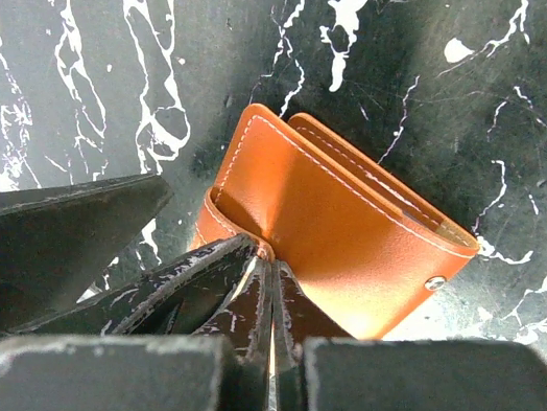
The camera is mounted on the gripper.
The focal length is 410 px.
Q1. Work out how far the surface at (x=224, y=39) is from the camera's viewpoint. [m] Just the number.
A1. 0.137

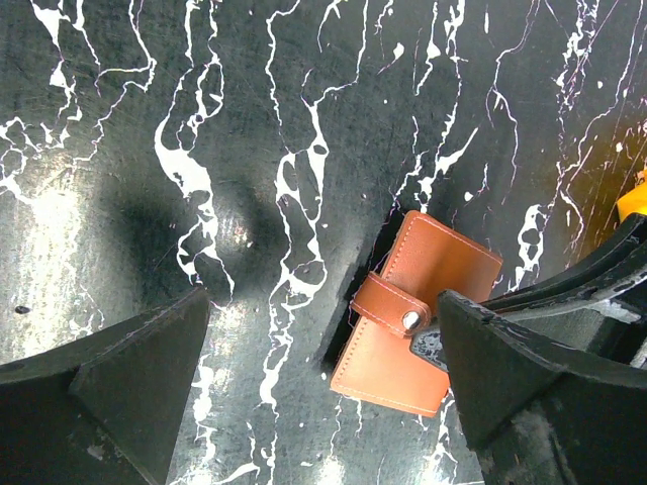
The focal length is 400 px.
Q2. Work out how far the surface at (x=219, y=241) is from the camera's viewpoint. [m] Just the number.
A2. 0.182

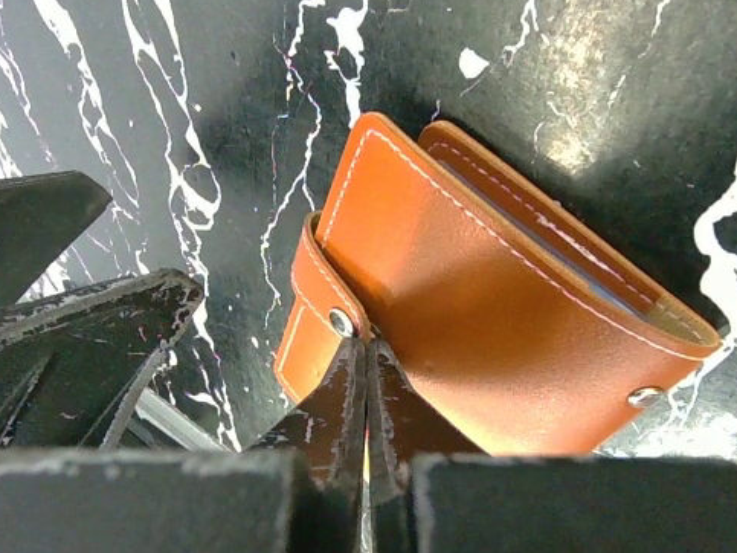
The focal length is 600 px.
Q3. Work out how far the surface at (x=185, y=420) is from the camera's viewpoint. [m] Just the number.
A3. 0.290

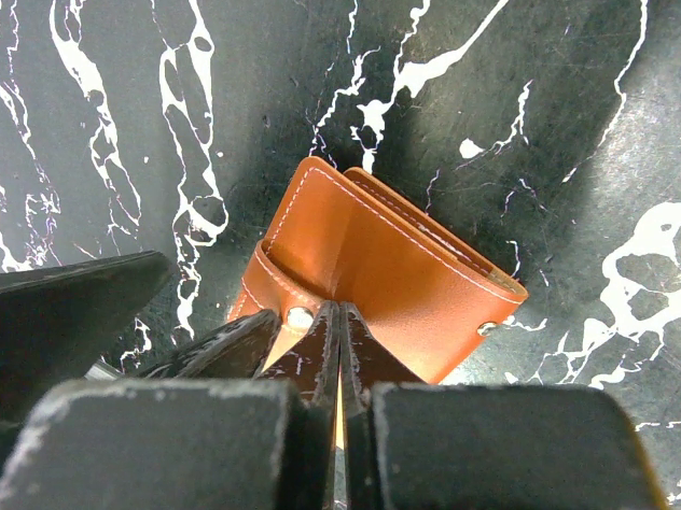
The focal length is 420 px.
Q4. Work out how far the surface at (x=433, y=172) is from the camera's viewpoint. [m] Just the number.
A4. 0.132

